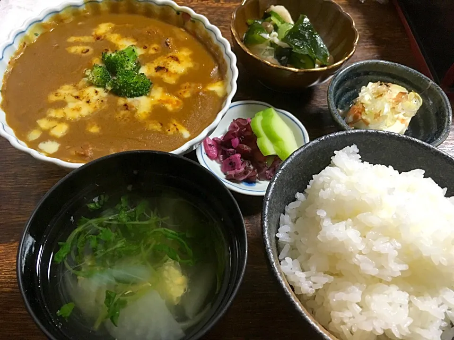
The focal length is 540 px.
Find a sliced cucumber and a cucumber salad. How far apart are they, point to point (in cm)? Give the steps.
Sliced cucumber: at (278, 133), depth ≈ 44.9 cm
Cucumber salad: at (286, 40), depth ≈ 49.3 cm
Difference in the image plane ≈ 8.9 cm
Depth difference = 49.3 - 44.9 = 4.4 cm
Distance = sqrt(difference in the image plane^2 + depth difference^2) = sqrt(8.9^2 + 4.4^2) = 9.9 cm
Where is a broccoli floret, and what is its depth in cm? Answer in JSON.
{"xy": [131, 84], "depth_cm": 45.7}
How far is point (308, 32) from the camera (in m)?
0.49
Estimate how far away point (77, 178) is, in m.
0.35
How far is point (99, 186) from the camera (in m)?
0.37
